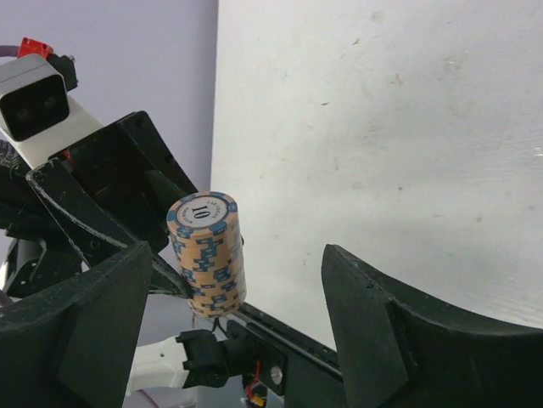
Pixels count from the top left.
Prompt: Estimate the distance from the camera to point x=372, y=56. Round it.
Response: 48 centimetres

Prompt: Point x=119, y=25: how much farther than point x=230, y=286? Round it.
Response: 58 centimetres

Prompt: Can you tell me whether point x=399, y=177 or point x=431, y=316 is closer to the camera?
Response: point x=431, y=316

Prompt: Depth comparison between point x=106, y=196 and point x=238, y=374: which is farther?
Response: point x=238, y=374

Prompt: How far off is point x=238, y=374 from point x=431, y=316? Round it.
Response: 64 centimetres

